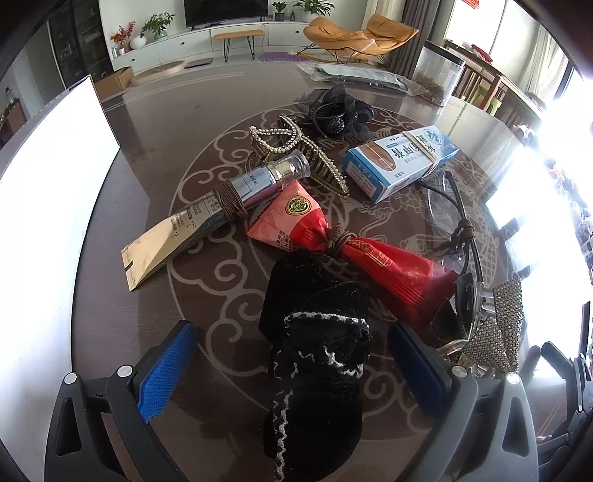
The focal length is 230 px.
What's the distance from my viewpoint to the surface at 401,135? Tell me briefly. It's about 6.4 in away.
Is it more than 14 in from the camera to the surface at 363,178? no
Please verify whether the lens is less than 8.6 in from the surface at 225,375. yes
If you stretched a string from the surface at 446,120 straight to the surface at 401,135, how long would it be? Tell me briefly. It comes to 8.8 in.
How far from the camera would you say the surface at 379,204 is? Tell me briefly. Estimated at 6.2 in.
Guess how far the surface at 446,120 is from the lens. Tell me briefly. Roughly 10.1 in.
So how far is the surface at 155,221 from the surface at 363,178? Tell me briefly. Looks like 6.0 in.
